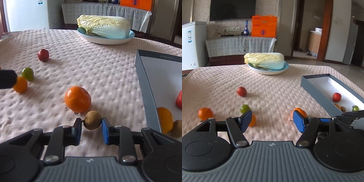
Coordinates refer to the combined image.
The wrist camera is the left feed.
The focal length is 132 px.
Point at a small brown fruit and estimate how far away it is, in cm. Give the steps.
Location: (92, 122)
Edge pixels: (88, 129), (97, 111)
Size in the image = sqrt((97 - 88)**2 + (129 - 111)**2) = 20 px
Real size ~ 2.2 cm
Depth = focal length * real size / size in the image = 132 * 2.2 / 20 = 14.5 cm
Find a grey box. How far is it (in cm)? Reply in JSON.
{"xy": [145, 93], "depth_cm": 19.8}
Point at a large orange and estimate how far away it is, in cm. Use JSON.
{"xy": [78, 98], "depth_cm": 17.9}
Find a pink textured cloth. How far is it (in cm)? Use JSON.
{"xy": [106, 72], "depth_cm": 28.1}
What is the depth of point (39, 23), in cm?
161.7
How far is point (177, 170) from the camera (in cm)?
4.0
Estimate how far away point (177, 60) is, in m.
0.277
